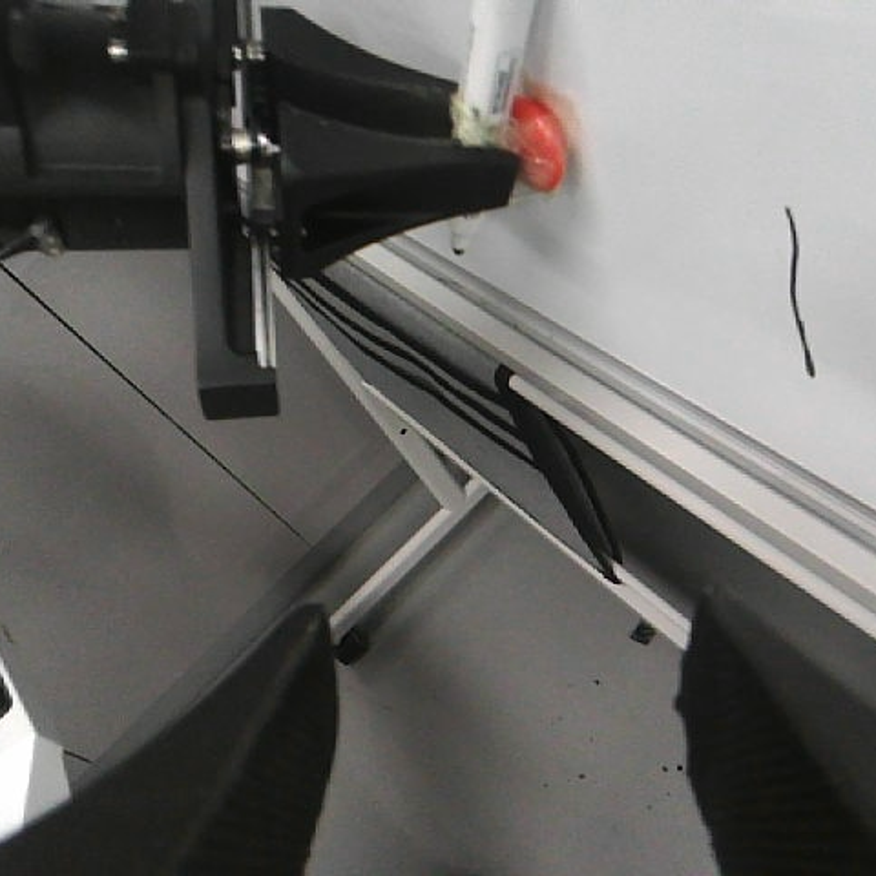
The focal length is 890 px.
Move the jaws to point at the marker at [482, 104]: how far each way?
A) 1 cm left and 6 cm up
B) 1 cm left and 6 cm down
A)

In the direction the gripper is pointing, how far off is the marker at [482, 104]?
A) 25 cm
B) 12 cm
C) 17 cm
C)

